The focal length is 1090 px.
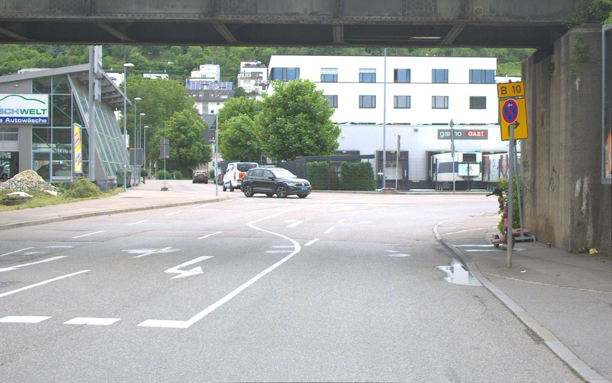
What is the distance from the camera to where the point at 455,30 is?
76.1ft

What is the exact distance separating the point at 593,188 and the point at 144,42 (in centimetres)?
1088

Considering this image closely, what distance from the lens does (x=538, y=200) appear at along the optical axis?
25.0 meters

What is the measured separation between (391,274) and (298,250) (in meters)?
5.13

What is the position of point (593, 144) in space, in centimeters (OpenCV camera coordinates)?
(539, -81, 2035)

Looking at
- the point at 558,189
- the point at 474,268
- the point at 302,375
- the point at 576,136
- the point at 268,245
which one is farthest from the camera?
the point at 268,245

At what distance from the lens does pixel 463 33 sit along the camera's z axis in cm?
2261

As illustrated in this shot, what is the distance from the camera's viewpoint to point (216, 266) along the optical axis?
60.5 feet

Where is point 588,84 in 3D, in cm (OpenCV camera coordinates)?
(530, -190, 2033)

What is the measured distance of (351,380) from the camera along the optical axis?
8476 mm

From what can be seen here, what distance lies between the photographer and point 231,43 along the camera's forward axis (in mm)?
25349

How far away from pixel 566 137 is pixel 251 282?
28.2ft

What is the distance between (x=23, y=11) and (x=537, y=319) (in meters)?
13.4

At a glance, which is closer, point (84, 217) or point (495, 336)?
point (495, 336)

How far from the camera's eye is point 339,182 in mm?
69152

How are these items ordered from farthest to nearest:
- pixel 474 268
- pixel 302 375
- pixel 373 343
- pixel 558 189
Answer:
pixel 558 189
pixel 474 268
pixel 373 343
pixel 302 375

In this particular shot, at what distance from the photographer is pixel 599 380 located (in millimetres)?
8372

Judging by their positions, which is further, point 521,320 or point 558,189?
point 558,189

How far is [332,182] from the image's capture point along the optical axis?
69.4 meters

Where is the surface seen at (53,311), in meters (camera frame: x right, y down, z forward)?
(-2.85, 1.40, 12.43)

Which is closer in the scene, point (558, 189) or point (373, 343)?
point (373, 343)

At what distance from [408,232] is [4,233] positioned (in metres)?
11.3

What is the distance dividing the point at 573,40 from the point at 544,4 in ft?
2.94
